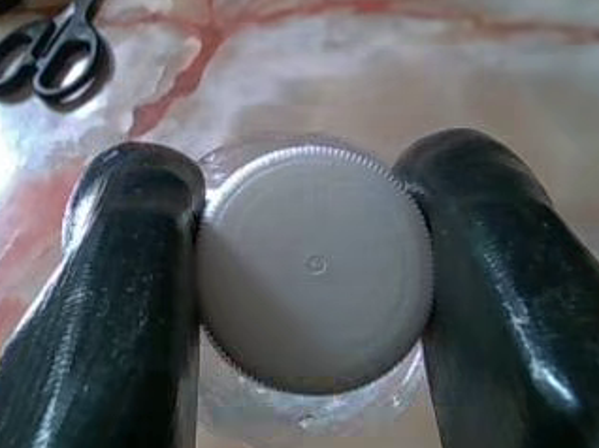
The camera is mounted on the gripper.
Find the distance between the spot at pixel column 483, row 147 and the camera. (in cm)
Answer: 9.8 centimeters
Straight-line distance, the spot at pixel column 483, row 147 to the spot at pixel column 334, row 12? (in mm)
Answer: 285 millimeters
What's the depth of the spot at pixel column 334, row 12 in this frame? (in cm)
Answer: 36.7 centimeters
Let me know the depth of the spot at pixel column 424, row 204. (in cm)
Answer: 9.4 centimeters
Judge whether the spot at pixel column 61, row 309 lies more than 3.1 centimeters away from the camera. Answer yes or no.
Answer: yes
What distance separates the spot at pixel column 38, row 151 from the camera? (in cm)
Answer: 34.6 centimeters
